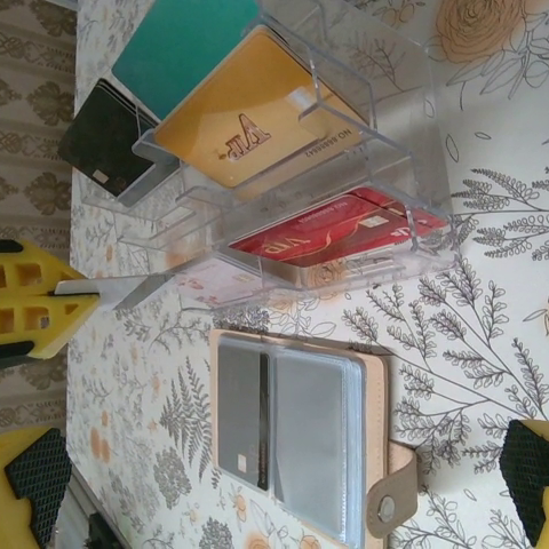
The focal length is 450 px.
which way from the jaws is the card holder at <327, 463> in the image, right or left?

right

Would the teal card be too far away for the gripper fingertips to reach if they can move at most 200 mm in a straight line? Reply YES or NO.

NO.

The card holder at <327, 463> remains still. In the picture, must the teal card travel down or up to get to it?

down

Would a 200 mm forward shift leave the gripper's fingertips beyond the card holder at <327, 463>? Reply YES or NO.

YES.

